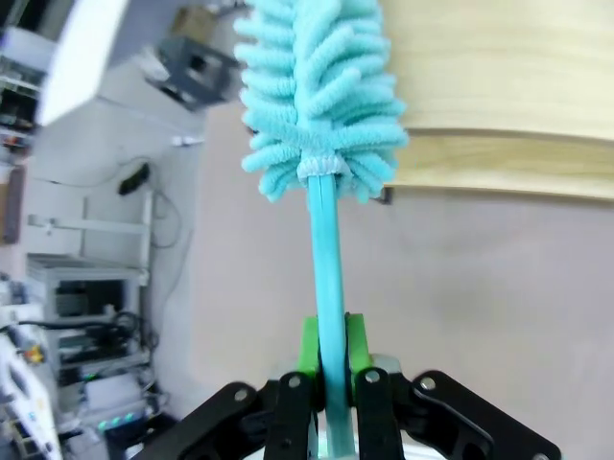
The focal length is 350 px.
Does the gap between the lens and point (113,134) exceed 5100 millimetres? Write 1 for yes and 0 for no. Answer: 0
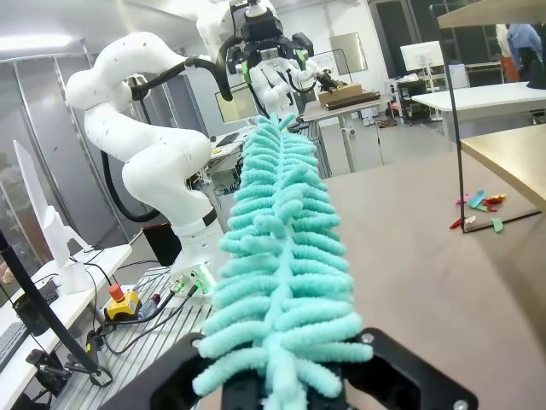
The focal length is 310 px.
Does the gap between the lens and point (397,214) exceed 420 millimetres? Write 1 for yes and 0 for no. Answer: 1
